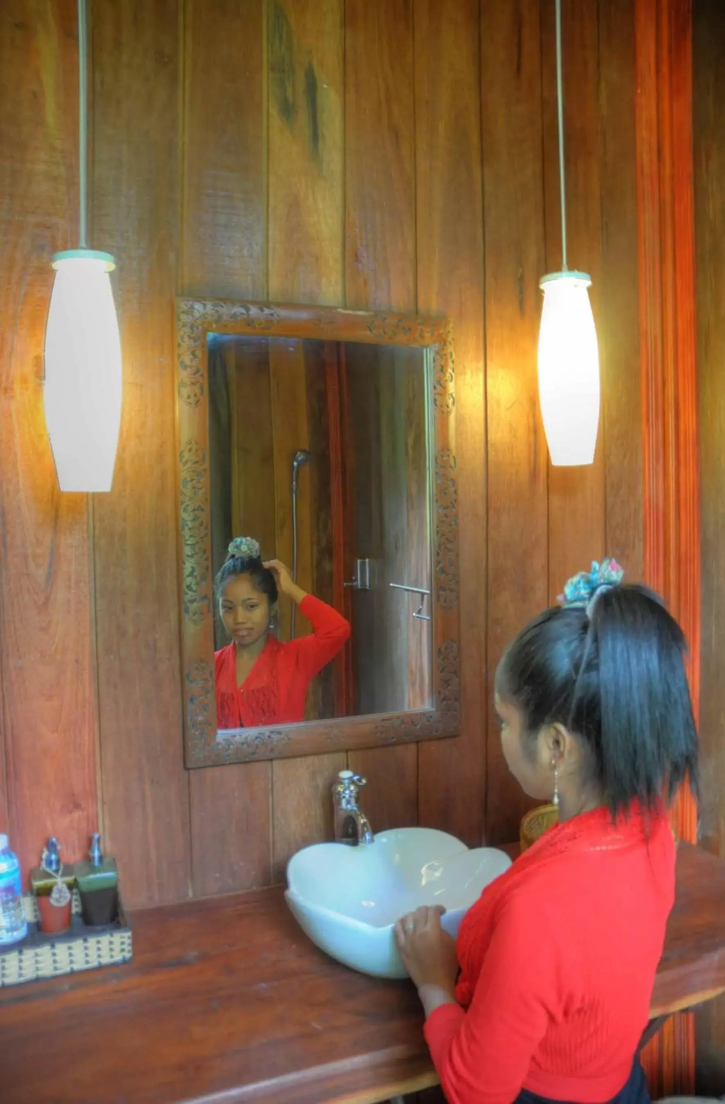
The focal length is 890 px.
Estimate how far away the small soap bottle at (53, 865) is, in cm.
135.9
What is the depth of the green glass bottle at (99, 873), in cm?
133.4
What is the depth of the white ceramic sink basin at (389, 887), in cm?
148.8
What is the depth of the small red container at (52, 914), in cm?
130.0
